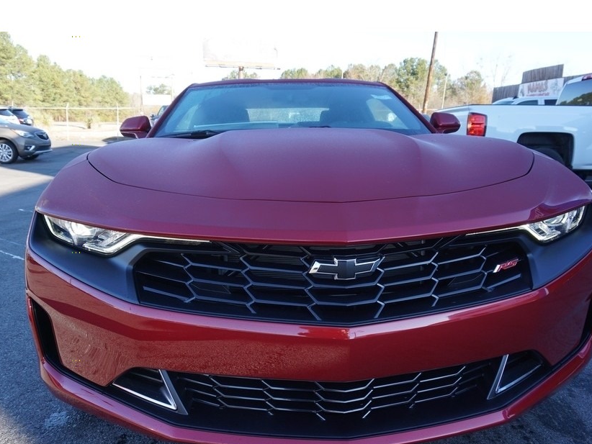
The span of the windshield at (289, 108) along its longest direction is 1.3 m.
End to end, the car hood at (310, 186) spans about 1.7 m.
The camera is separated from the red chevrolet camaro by 1.6 m.
